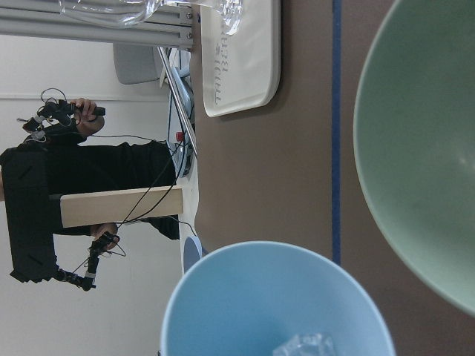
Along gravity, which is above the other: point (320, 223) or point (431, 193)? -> Point (431, 193) is higher.
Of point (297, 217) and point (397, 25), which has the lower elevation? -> Point (297, 217) is lower.
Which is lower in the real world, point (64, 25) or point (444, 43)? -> Point (444, 43) is lower.
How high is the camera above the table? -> The camera is at 0.175m.
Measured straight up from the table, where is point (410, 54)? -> Its height is 0.036m.
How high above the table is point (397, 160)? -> Its height is 0.040m.
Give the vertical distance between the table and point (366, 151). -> It's 0.055m up.
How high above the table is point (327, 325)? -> Its height is 0.067m.
